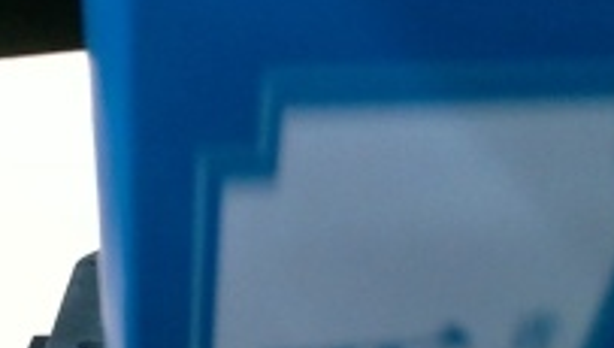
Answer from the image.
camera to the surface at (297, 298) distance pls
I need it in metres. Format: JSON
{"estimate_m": 0.044}
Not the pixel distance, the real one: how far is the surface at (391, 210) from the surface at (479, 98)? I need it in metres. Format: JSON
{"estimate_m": 0.008}
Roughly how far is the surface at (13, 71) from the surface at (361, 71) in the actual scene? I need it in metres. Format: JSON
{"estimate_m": 0.550}
